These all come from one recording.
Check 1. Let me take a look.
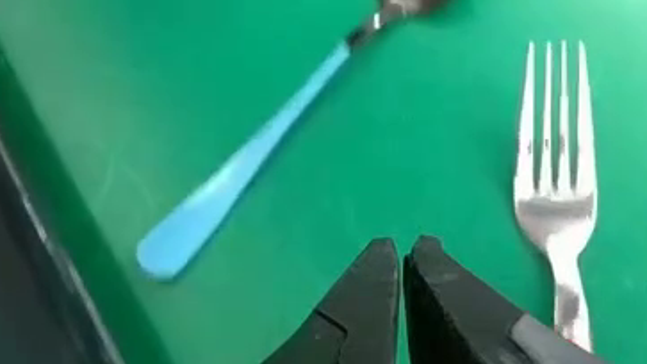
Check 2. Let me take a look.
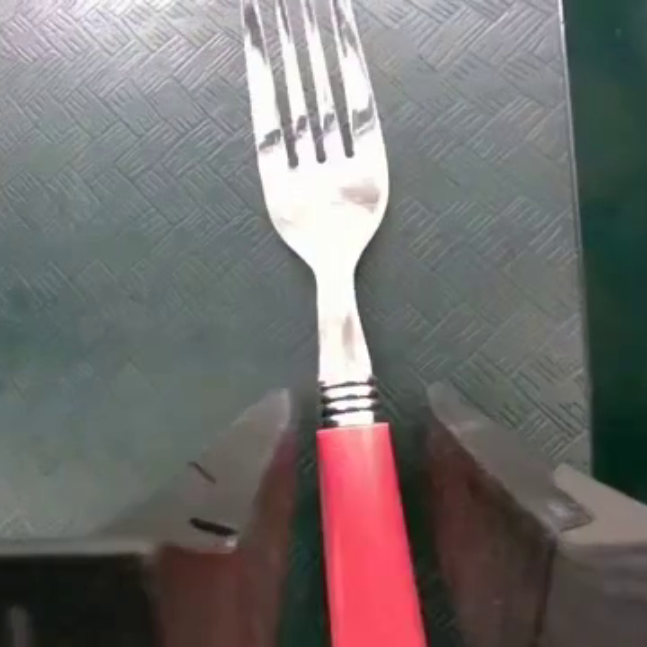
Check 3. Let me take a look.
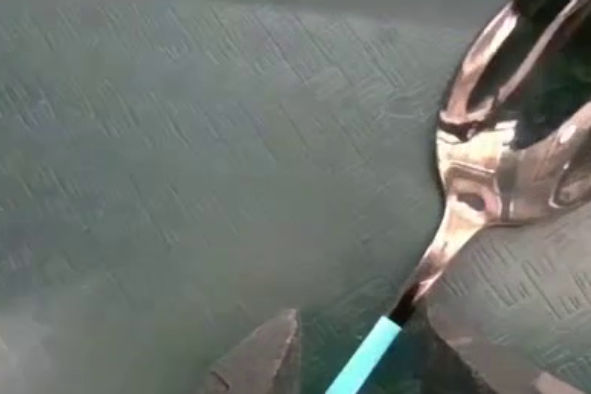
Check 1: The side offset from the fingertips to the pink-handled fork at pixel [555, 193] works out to 0.07 metres right.
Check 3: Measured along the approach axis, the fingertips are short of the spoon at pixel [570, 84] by 0.02 metres.
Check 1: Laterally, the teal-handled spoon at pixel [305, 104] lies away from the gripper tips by 0.03 metres left.
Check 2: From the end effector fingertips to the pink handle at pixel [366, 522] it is 0.02 metres.
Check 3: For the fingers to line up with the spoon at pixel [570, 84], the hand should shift 0.04 metres right.
